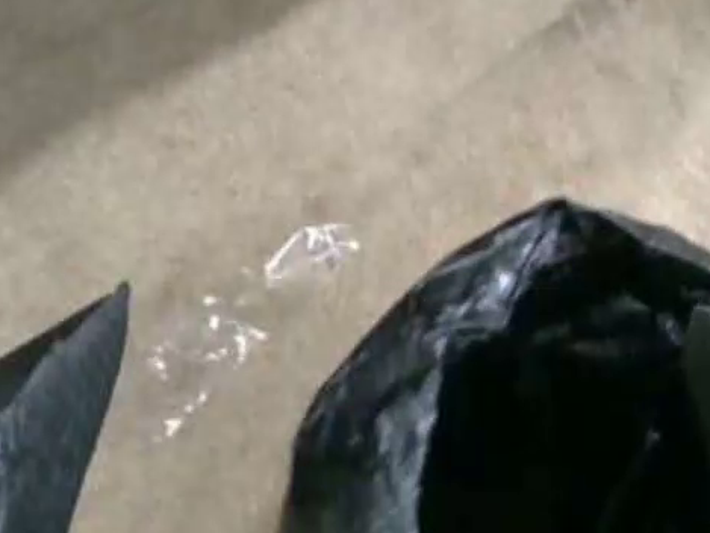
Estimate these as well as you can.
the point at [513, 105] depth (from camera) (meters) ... 0.80
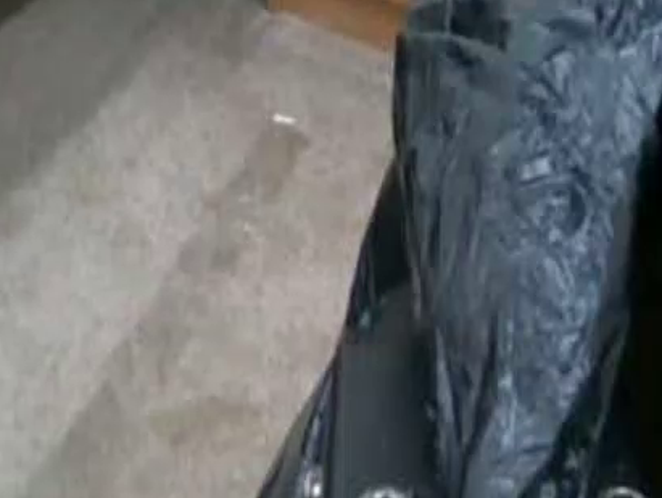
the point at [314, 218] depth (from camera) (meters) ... 0.77
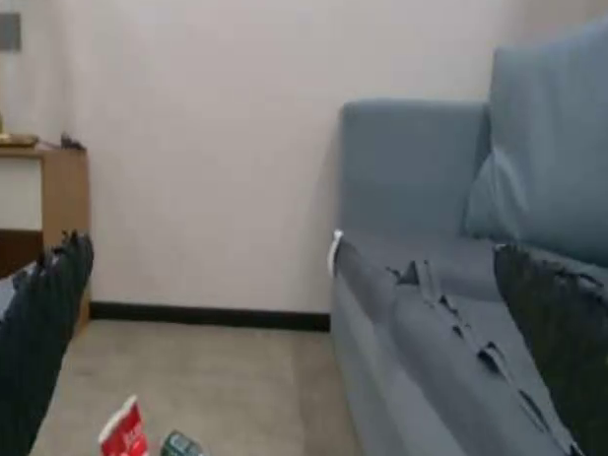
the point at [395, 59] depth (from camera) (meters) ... 1.61
